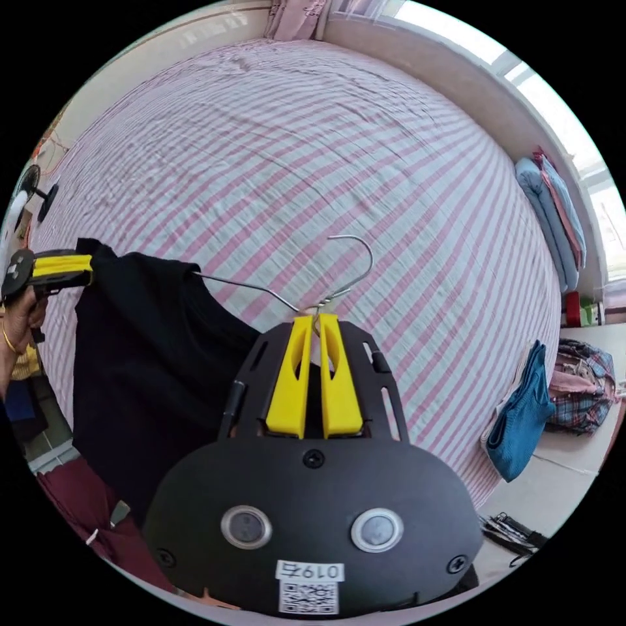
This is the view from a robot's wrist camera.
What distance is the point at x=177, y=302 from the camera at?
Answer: 192 millimetres
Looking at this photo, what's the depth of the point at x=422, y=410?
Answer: 250 millimetres
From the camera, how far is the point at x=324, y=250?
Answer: 238 millimetres
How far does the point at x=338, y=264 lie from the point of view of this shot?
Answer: 240 millimetres
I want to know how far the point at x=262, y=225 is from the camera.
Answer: 228 millimetres
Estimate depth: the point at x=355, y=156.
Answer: 255 millimetres
